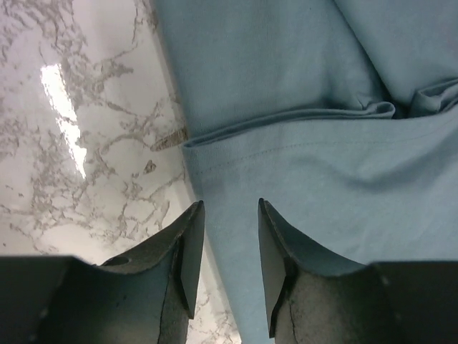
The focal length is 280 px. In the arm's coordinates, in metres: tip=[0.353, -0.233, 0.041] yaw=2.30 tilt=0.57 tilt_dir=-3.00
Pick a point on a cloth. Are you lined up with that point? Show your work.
Cloth: at (293, 86)
Spot straight below the gripper: (219, 193)
Gap right in the picture ≈ 0.044 m
Gap up in the picture ≈ 0.058 m
Picture right, in the arm's axes = (cos(yaw), sin(yaw)) = (cos(2.30), sin(2.30)) = (-0.666, 0.746)
Picture up, in the arm's axes = (-sin(yaw), cos(yaw)) = (-0.746, -0.666)
Move = gap right × picture right + gap up × picture up = 0.044 × (-0.666, 0.746) + 0.058 × (-0.746, -0.666) = (-0.073, -0.006) m
Goal = tip + move = (0.353, -0.233) + (-0.073, -0.006) = (0.280, -0.239) m
Distance to move = √((-0.073)² + (-0.006)²) = 0.073 m
Lined up (within 0.02 m)? 0.073 ≥ 0.02, so no
